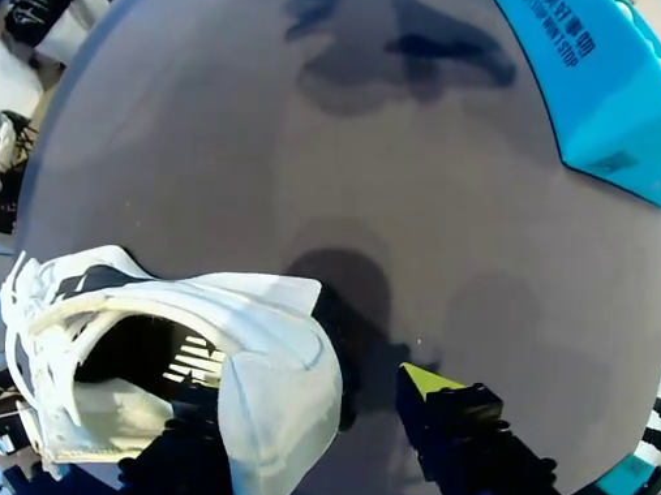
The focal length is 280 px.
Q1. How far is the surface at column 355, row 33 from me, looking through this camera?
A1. 18.4 centimeters

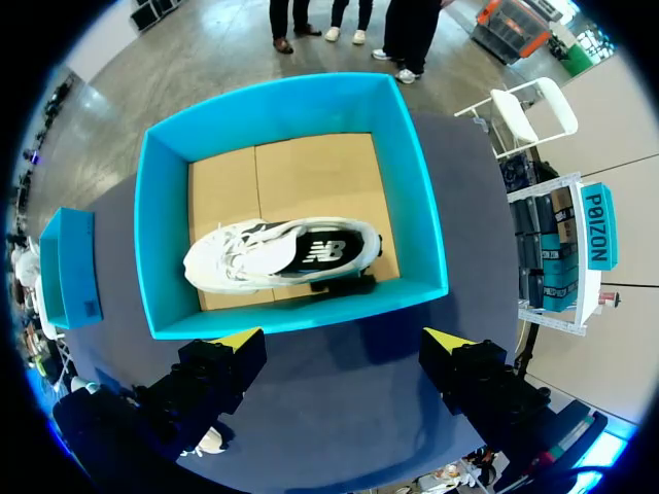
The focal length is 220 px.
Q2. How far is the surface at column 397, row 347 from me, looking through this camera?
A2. 35.7 centimeters

